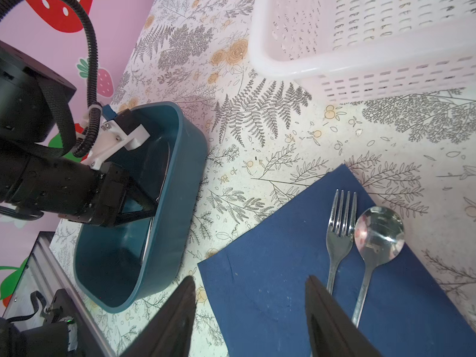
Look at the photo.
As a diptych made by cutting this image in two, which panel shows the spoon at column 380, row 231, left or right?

right

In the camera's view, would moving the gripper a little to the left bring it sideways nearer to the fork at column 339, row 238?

no

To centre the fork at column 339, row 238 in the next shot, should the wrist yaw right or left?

right

